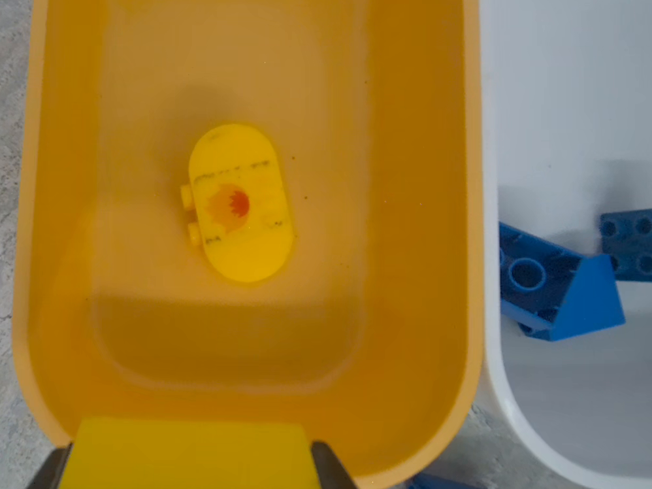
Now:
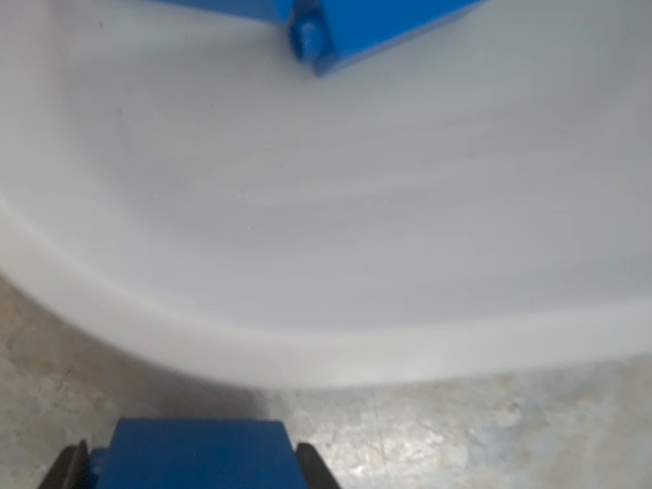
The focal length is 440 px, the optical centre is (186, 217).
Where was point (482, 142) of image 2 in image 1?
[600, 380]
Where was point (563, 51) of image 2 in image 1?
[638, 343]
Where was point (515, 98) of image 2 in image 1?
[616, 362]
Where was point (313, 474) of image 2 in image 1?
on the gripper
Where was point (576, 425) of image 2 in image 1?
out of view
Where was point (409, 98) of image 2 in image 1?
[566, 352]
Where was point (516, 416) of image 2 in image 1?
out of view
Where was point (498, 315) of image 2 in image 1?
out of view
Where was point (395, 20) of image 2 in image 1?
[576, 328]
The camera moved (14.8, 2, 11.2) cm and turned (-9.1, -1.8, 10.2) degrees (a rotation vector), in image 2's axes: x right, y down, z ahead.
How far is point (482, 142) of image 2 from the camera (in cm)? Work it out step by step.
In image 1: (600, 380)
Lens distortion: small, but non-square pixels can throw off triangulation
Depth by eye ≈ 10.5 cm
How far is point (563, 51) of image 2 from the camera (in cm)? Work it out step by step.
In image 1: (638, 343)
Lens distortion: small, but non-square pixels can throw off triangulation
Depth by eye ≈ 10.4 cm
